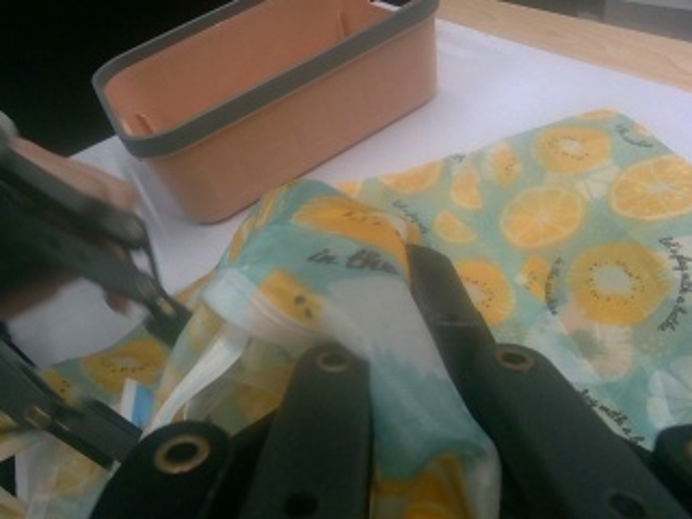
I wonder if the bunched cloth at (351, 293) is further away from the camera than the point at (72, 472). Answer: No.
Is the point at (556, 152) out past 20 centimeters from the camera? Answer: Yes.
